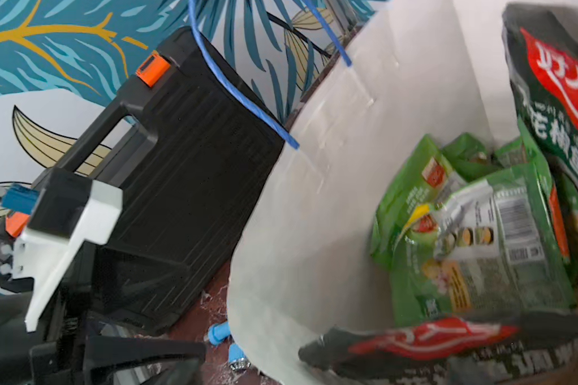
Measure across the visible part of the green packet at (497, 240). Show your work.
Physical span ≈ 14.0 cm
Edges: (393, 251), (554, 235)
Span in the image = √((554 − 393)² + (251 − 235)²) = 162 px
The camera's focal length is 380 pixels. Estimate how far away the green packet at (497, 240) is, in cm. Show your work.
Depth = focal length × physical span ÷ span in the image = 380 × 14.0 ÷ 162 = 32.8 cm
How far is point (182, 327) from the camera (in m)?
0.61
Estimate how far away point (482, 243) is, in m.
0.34
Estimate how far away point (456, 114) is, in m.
0.39
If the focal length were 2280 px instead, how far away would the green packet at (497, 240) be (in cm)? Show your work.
Depth = focal length × physical span ÷ span in the image = 2280 × 14.0 ÷ 162 = 197.0 cm
